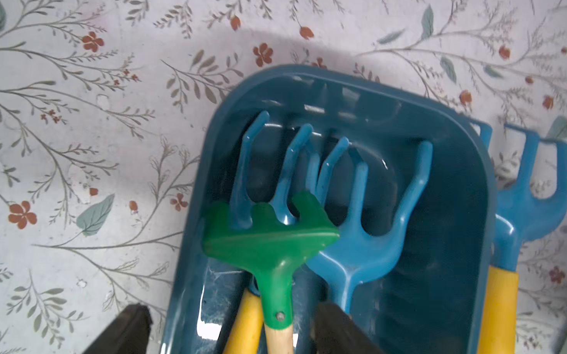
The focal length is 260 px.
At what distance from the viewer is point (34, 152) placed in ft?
0.501

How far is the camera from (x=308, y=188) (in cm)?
17.7

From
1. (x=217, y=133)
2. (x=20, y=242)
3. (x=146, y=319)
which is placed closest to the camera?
(x=146, y=319)

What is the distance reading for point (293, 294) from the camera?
7.65 inches

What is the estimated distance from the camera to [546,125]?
25.7cm

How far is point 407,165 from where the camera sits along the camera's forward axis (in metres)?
0.200

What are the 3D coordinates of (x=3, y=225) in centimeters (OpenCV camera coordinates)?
(-19.1, 3.1, 14.7)

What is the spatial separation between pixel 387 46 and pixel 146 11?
0.619 feet

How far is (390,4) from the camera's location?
0.741 ft

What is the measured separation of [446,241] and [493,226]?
24mm

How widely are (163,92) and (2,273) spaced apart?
0.160m

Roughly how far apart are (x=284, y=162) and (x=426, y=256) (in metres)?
0.108

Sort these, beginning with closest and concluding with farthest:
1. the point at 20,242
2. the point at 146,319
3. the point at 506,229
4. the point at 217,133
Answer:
the point at 146,319
the point at 217,133
the point at 20,242
the point at 506,229

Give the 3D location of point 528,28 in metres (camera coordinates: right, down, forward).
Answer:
(0.202, -0.118, 0.257)

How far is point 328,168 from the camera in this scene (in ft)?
0.647

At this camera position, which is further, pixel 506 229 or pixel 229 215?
pixel 506 229

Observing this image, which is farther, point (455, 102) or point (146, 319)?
point (455, 102)

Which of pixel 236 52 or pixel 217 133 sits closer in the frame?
pixel 217 133

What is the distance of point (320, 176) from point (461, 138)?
82mm

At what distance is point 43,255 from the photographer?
15.3 centimetres

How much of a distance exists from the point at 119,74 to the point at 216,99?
7.1 centimetres

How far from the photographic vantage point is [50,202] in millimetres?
155

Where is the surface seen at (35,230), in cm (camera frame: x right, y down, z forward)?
(-17.0, 3.5, 15.2)
